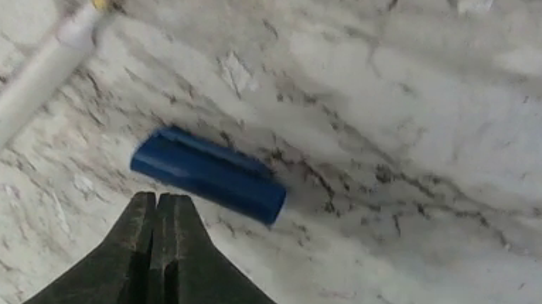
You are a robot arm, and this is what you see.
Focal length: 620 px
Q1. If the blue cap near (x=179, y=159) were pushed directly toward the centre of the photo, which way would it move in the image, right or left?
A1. right

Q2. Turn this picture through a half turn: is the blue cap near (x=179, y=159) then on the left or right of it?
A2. right

